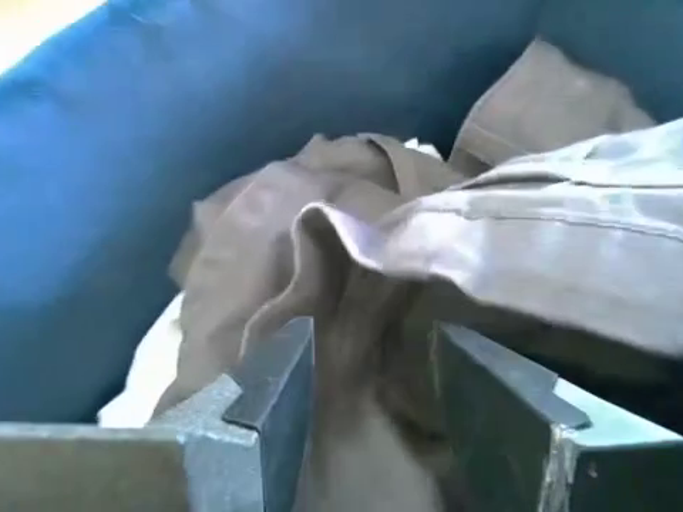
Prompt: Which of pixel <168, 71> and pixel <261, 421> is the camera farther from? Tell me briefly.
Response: Farther: pixel <168, 71>

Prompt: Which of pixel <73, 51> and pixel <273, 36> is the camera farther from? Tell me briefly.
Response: Farther: pixel <273, 36>

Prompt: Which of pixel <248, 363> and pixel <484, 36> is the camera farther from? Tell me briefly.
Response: Farther: pixel <484, 36>

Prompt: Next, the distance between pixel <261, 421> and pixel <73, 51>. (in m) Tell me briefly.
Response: About 0.131 m, straight-line.

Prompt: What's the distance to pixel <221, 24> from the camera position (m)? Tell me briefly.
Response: About 0.155 m from the camera.

